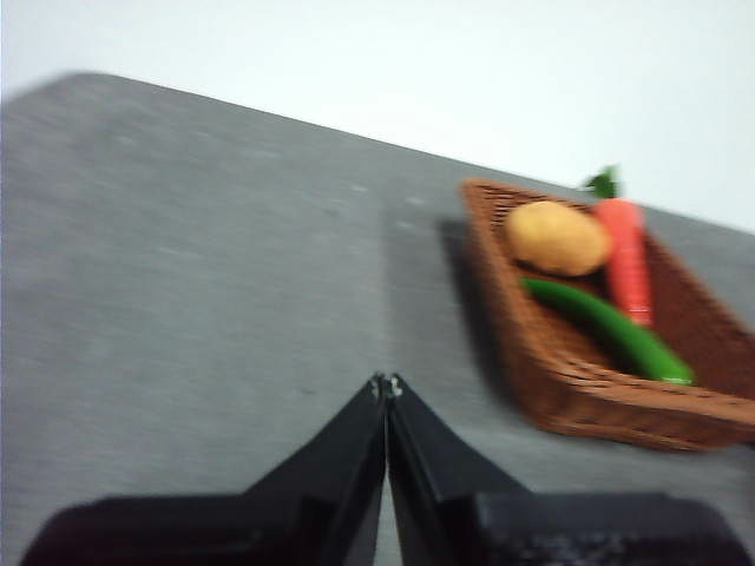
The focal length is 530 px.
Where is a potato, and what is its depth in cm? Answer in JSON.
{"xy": [551, 236], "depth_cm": 46.2}
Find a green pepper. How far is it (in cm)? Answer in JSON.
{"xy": [635, 344], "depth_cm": 37.2}
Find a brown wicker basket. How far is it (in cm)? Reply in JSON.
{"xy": [570, 392], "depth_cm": 28.2}
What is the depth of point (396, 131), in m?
0.750
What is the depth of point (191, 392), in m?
0.275
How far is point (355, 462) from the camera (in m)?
0.088
